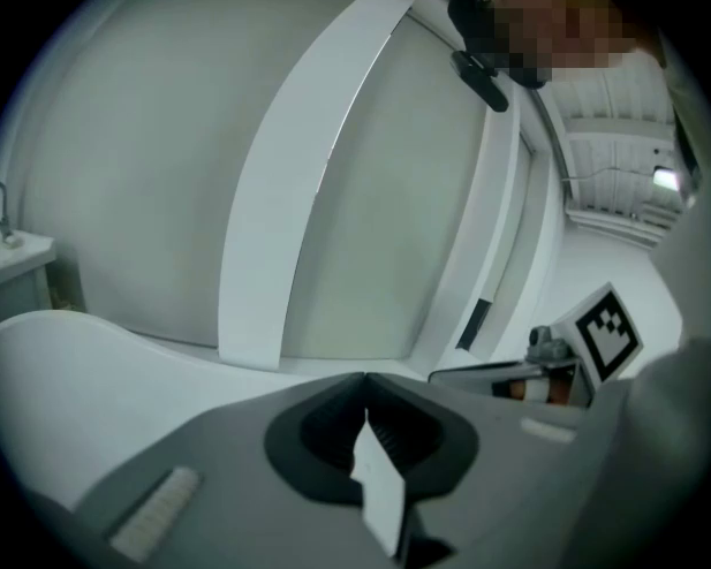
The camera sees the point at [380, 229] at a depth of 741 mm.
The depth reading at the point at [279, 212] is 427 mm.
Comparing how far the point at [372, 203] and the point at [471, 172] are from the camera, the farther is the point at [471, 172].
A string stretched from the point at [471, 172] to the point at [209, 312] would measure 1536 mm.
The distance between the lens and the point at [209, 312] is 557 mm.
